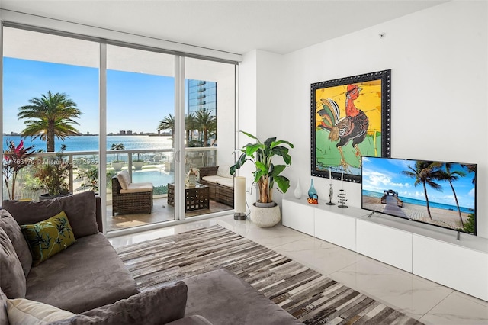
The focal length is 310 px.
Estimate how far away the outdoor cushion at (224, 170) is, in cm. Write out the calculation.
Edges: (216, 175), (231, 175)
Physical size ≈ 23.2 cm
Size in the image = 231 - 216 = 15 px
Depth = focal length × physical size / size in the image = 310 × 23.2 / 15 = 479.5 cm
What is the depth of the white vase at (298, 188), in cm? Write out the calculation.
Edges: (298, 180), (298, 199)
Physical size ≈ 27.8 cm
Size in the image = 199 - 180 = 19 px
Depth = focal length × physical size / size in the image = 310 × 27.8 / 19 = 453.6 cm
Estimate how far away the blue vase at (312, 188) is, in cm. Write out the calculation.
Edges: (312, 178), (312, 197)
Physical size ≈ 27.6 cm
Size in the image = 197 - 178 = 19 px
Depth = focal length × physical size / size in the image = 310 × 27.6 / 19 = 450.3 cm
